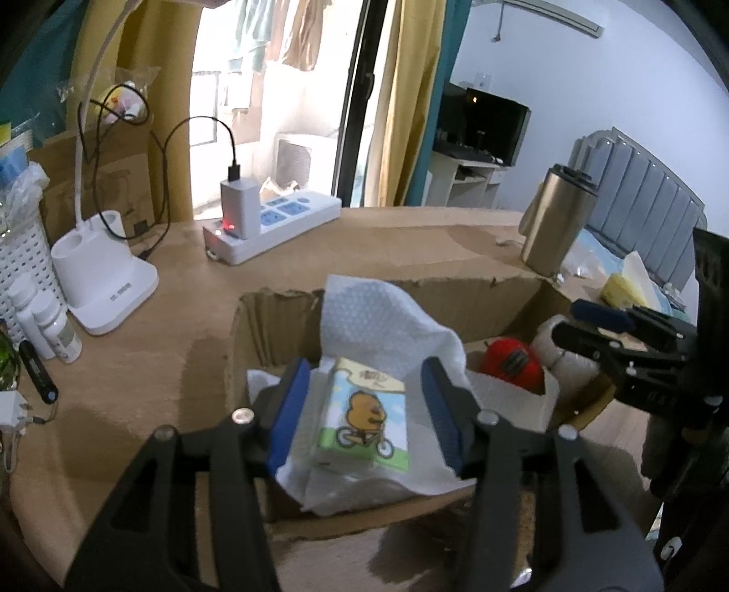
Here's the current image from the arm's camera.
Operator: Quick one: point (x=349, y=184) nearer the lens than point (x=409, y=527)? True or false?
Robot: False
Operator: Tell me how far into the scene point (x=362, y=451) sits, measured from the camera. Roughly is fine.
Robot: That's 4 inches.
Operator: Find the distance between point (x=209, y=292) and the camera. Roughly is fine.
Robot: Depth: 10 inches.
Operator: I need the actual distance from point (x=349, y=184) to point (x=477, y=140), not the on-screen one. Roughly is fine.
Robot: Estimated: 38 inches.
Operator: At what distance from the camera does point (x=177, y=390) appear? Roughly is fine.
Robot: About 6 inches from the camera.
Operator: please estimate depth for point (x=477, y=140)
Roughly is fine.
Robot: I'd say 58 inches.
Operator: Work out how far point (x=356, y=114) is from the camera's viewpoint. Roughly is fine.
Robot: Around 40 inches.
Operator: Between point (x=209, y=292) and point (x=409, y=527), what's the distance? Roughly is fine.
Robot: I'd say 10 inches.
